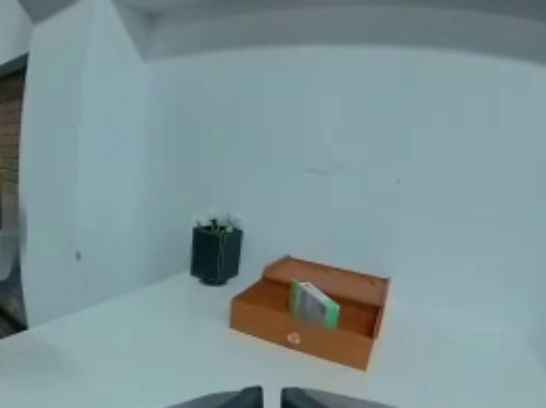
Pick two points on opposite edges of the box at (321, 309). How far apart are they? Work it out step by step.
Actual size ≈ 28.7 cm
Edges: (249, 288), (380, 326)
Apparent size = √((380 - 249)² + (326 - 288)²) = 136 px
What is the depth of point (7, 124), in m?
1.454
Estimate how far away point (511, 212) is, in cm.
61.5
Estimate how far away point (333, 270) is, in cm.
78.2
